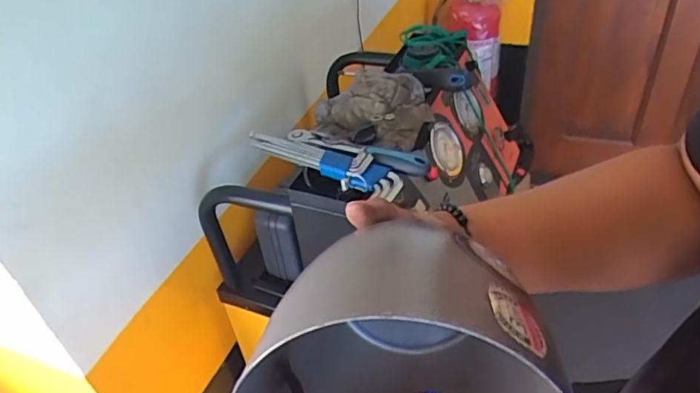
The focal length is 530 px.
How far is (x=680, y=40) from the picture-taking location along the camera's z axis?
1.62 meters

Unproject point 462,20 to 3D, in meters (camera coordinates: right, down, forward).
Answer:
(0.310, -0.485, 1.466)

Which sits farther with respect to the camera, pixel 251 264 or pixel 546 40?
pixel 546 40

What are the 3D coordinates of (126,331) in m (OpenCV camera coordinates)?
(-0.278, 0.169, 0.659)

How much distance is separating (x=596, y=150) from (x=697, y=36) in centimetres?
45.4

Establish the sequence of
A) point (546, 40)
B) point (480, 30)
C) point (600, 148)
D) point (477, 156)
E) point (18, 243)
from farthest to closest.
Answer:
point (600, 148), point (546, 40), point (480, 30), point (477, 156), point (18, 243)

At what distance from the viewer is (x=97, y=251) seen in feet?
2.02

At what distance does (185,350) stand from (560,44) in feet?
4.87

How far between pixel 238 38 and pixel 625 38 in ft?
3.89

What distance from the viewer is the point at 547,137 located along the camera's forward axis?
73.78 inches

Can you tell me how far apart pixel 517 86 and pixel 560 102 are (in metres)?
0.17

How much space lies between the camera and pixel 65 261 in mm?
560

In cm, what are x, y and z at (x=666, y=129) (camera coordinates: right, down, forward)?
(104.7, -22.4, 179.1)

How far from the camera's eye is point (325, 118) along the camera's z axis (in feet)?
2.24

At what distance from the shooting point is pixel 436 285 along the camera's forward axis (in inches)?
11.69

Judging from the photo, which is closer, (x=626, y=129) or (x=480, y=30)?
(x=480, y=30)

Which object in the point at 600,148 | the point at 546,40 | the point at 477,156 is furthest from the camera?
the point at 600,148

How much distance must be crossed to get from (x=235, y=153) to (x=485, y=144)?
1.266 feet

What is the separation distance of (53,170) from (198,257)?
0.836ft

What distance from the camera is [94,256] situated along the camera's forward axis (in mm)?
607

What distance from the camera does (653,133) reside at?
1.81m

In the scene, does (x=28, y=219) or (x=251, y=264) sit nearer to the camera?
(x=28, y=219)

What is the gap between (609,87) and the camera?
1.78 m
